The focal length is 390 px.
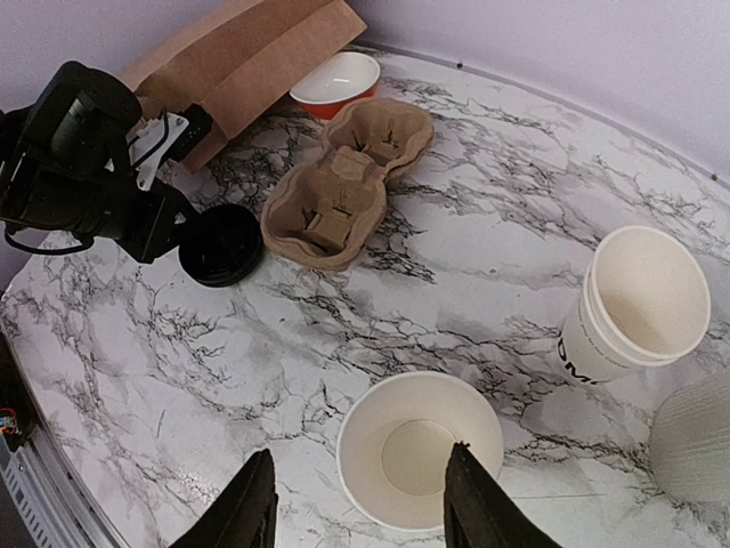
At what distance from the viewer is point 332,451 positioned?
0.295 metres

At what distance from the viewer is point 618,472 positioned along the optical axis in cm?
24.1

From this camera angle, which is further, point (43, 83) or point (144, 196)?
point (43, 83)

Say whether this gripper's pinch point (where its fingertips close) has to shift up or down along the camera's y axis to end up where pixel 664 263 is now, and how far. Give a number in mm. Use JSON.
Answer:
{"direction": "up", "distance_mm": 57}

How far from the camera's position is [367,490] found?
8.21 inches

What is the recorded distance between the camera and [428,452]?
282 millimetres

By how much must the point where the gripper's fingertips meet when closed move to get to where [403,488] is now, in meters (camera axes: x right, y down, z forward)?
(0.036, 0.116, 0.178)

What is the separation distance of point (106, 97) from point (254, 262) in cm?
22.1

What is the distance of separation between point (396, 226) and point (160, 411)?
29.8 cm

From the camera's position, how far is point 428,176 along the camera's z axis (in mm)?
416

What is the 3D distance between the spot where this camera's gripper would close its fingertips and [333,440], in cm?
22.4

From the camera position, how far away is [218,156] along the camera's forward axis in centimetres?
49.5

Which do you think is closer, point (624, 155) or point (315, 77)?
point (624, 155)

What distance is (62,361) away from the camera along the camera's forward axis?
38.2 cm

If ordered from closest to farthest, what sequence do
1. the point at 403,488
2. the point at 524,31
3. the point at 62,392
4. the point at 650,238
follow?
the point at 650,238
the point at 403,488
the point at 62,392
the point at 524,31

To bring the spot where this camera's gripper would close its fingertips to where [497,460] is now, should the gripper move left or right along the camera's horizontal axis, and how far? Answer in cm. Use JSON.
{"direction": "right", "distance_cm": 7.2}

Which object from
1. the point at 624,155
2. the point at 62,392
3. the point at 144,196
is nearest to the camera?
the point at 144,196

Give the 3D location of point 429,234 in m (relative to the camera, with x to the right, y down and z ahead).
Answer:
(0.072, -0.035, 0.379)

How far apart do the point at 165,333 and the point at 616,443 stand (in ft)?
1.433

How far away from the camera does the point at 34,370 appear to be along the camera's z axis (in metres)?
0.383

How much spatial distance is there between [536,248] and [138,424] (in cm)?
42.8

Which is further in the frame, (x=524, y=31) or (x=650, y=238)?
(x=524, y=31)

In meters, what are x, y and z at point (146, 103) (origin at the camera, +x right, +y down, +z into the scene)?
(-0.210, -0.168, 0.333)

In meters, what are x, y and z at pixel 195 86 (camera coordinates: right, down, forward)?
(-0.168, -0.194, 0.360)

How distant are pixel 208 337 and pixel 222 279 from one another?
59mm

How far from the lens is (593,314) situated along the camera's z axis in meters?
0.202

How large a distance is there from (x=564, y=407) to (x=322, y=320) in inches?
8.85
